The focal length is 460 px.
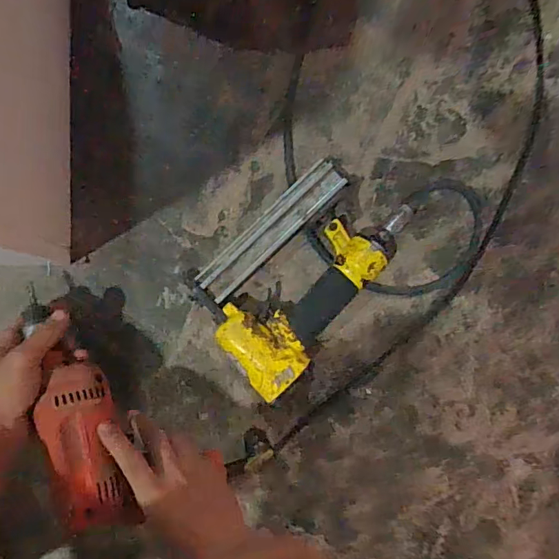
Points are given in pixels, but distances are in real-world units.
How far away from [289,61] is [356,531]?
55.3 cm

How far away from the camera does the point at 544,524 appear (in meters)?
0.58

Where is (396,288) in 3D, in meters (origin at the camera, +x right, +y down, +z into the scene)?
(0.133, 0.013, 0.558)

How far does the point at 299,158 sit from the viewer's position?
547mm

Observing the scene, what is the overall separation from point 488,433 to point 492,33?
0.47 m

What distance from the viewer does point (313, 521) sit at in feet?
1.74

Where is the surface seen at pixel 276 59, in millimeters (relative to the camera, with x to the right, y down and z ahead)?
(-7, -246, 549)

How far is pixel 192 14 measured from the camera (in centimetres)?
53.5

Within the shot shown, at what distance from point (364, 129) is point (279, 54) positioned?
5.07 inches

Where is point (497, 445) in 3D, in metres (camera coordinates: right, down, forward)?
(0.262, 0.204, 0.580)

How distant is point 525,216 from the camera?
1.980 feet

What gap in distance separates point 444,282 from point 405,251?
0.06m

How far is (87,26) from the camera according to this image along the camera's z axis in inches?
19.79

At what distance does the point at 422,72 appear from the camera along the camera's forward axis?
582 mm

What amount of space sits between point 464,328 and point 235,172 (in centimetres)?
32.8

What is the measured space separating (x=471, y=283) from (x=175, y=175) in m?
0.37

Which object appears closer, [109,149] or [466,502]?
[109,149]

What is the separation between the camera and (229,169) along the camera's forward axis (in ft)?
1.75

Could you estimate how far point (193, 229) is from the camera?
20.49 inches

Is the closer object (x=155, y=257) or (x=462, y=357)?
(x=155, y=257)

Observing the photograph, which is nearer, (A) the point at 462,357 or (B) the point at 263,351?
(B) the point at 263,351
